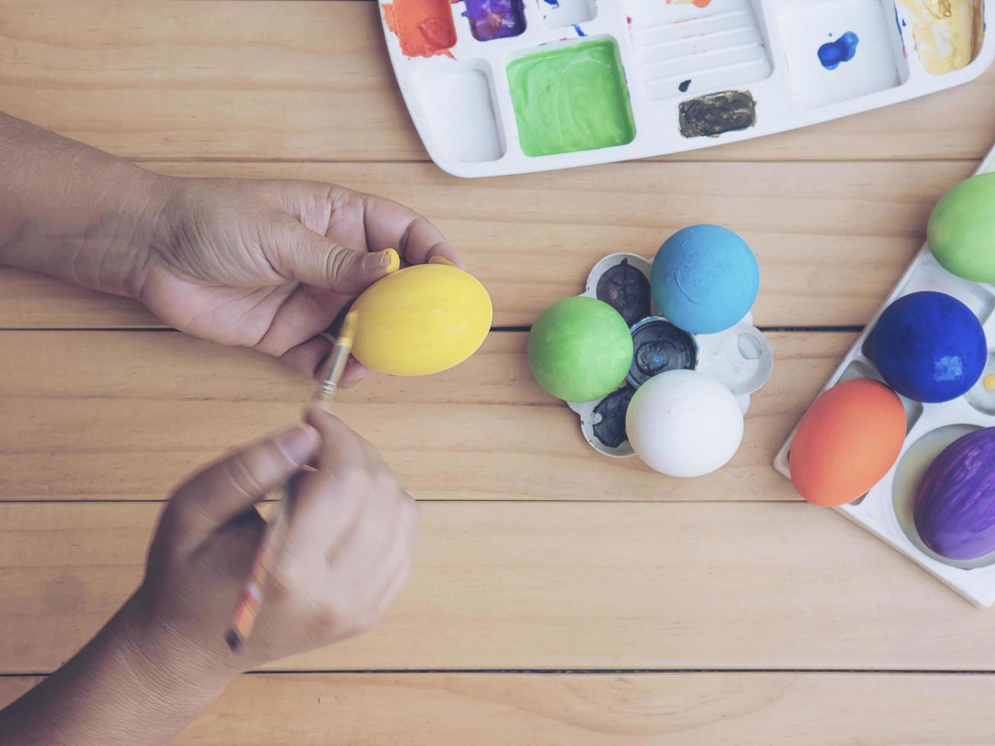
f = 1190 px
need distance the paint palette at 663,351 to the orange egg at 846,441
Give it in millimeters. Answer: 89 millimeters
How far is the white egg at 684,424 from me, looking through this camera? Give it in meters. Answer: 0.489 meters
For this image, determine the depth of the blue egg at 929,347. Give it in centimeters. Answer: 49.3 centimeters
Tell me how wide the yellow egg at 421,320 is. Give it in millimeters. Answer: 43 millimeters
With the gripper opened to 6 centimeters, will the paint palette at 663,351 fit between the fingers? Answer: Nope
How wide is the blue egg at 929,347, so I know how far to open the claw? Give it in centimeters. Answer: 4.6 centimeters
